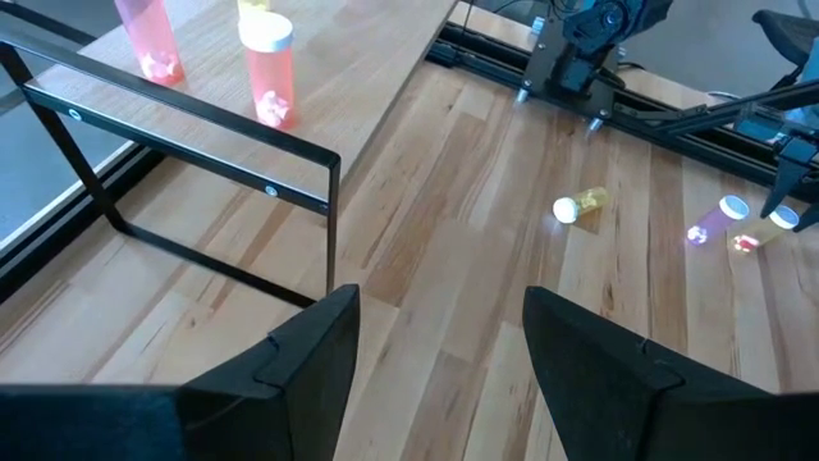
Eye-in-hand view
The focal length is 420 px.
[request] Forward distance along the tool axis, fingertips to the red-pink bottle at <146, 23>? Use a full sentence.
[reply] Moving straight along its axis, the tool tip reaches the level of the red-pink bottle at <146, 23> after 16.4cm.
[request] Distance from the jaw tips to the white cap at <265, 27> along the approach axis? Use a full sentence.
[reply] Along where the gripper points, the separation between its tips and the white cap at <265, 27> is 13.7cm.
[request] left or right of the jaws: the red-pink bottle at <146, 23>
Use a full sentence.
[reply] Relative to my fingers, the red-pink bottle at <146, 23> is on my left.
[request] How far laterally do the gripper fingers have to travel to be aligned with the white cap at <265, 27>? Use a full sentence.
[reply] The side-to-side move that centers the gripper on the white cap at <265, 27> is 8.6cm to the left.
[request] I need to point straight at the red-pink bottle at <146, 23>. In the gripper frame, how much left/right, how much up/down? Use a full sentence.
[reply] In the end effector's frame, pointing the fingers straight at the red-pink bottle at <146, 23> calls for a shift of 16.3cm to the left and 8.8cm up.
